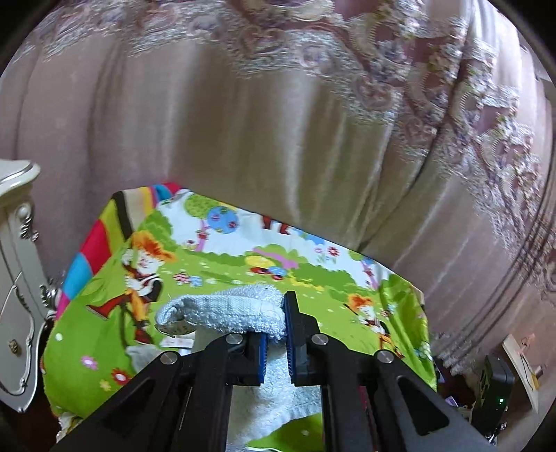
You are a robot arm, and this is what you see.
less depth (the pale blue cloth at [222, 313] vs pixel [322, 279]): The pale blue cloth at [222, 313]
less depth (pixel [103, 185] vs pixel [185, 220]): Pixel [103, 185]
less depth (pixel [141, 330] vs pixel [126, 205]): Pixel [141, 330]
